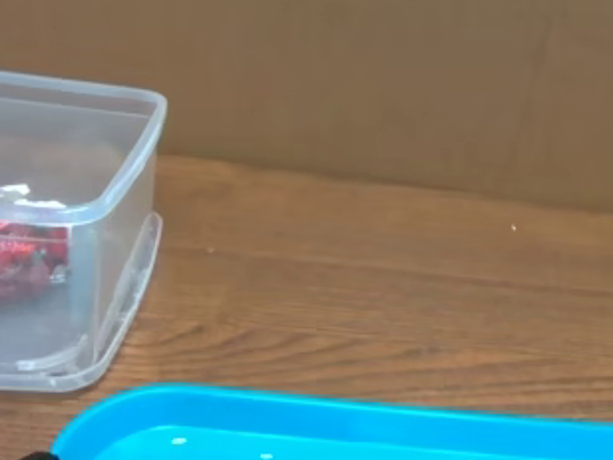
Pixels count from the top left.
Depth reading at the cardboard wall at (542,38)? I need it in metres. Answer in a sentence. It's roughly 0.555 metres from the lens.
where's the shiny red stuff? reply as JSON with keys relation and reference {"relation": "in", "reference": "clear plastic container"}
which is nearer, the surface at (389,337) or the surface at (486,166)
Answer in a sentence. The surface at (389,337) is in front.
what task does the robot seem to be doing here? probably moving items between container and tray
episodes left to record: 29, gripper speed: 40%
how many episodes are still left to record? 29 episodes
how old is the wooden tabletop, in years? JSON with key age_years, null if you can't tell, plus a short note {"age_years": null, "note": "can't tell age from a photo"}
